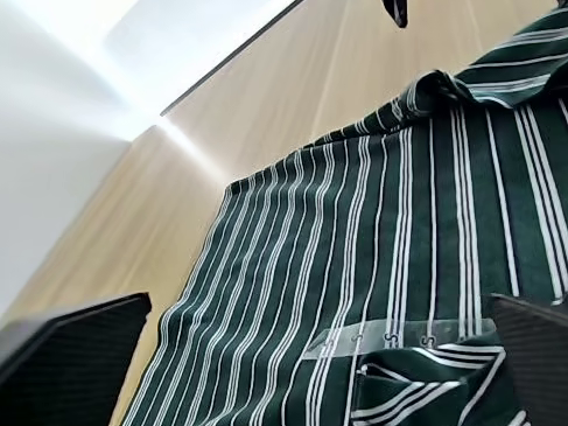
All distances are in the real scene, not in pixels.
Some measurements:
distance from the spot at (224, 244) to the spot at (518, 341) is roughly 29 cm
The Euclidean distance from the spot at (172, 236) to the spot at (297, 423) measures 33 cm.
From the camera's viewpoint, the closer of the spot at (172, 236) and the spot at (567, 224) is the spot at (567, 224).
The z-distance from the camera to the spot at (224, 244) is 35 cm.
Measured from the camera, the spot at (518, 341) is 7 cm away.
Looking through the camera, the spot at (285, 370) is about 19 cm away.
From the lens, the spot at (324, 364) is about 17 cm away.
